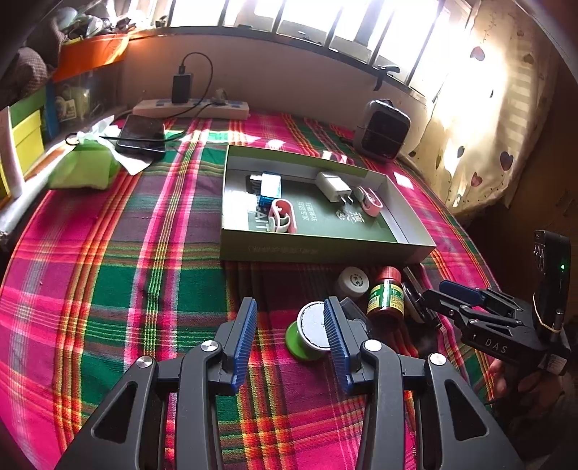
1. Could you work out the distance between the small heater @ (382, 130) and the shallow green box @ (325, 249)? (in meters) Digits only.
0.379
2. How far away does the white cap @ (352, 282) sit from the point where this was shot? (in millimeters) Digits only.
178
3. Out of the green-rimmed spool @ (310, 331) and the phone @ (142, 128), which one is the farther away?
phone
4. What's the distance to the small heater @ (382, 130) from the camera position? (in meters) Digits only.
0.408
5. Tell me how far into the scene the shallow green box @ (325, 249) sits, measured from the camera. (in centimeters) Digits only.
18.8
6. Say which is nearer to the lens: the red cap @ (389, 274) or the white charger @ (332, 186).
red cap
